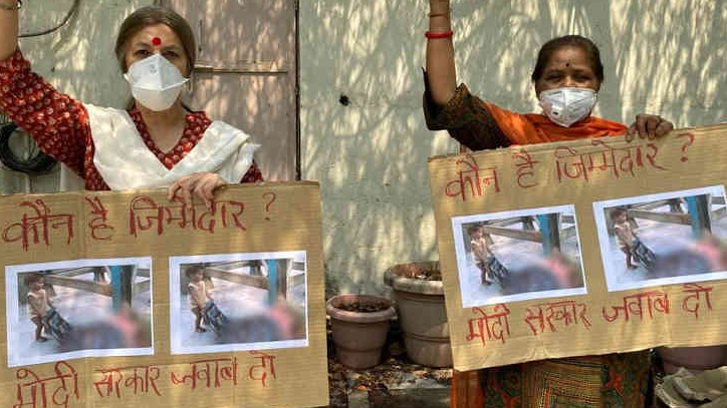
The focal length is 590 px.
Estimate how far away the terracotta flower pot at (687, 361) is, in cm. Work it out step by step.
Edges: (657, 354), (726, 352)
Actual size ≈ 39.7 cm
Size in the image = √((726 − 657)² + (354 − 352)²) = 69 px
Depth = focal length × actual size / size in the image = 590 × 39.7 / 69 = 339.5 cm
